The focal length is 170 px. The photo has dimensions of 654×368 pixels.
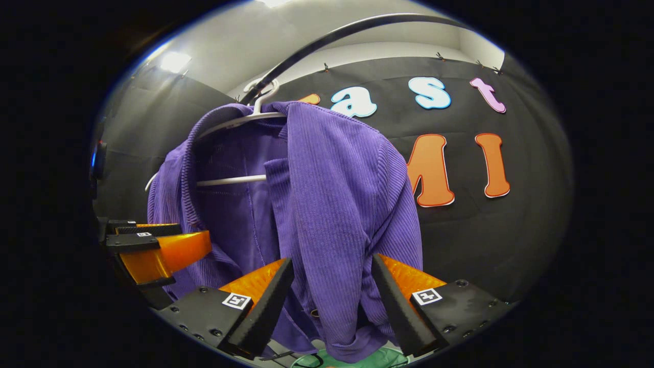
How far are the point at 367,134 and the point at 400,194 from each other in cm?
9.7

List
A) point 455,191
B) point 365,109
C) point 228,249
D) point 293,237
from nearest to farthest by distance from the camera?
point 293,237, point 228,249, point 455,191, point 365,109

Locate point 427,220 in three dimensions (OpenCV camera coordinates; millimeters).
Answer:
(392, 145, 551)

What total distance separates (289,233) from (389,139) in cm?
62.9

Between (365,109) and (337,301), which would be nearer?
(337,301)

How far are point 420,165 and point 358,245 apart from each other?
571mm

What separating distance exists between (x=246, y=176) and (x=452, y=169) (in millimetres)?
706

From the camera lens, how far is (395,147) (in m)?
0.635

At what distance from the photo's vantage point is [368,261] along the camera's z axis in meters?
0.171

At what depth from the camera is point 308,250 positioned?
0.514 ft

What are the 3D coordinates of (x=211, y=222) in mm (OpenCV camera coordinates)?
(-205, 67, 223)

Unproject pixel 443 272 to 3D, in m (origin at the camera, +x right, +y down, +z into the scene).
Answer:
(0.499, 0.416, 0.483)

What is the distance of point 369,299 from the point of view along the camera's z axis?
0.153 meters

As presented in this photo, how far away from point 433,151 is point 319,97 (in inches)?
28.17

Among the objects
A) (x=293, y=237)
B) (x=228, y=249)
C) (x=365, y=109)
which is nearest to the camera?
(x=293, y=237)

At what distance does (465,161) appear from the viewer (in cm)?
49.6

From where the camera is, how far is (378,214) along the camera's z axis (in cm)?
17.7

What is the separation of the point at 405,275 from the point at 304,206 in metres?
0.121

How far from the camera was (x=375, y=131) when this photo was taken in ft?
0.648

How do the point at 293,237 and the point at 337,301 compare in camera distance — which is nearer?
the point at 337,301

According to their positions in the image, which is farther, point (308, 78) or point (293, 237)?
point (308, 78)

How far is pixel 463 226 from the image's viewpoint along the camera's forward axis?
1.572 ft

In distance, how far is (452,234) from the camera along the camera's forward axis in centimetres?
49.5
